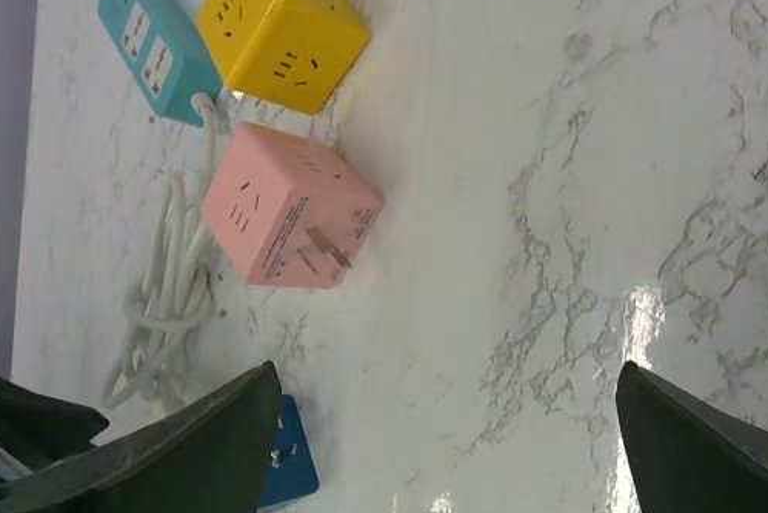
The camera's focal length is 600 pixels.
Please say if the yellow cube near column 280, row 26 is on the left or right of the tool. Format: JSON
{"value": "left"}
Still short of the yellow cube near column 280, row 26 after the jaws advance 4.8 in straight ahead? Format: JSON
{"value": true}
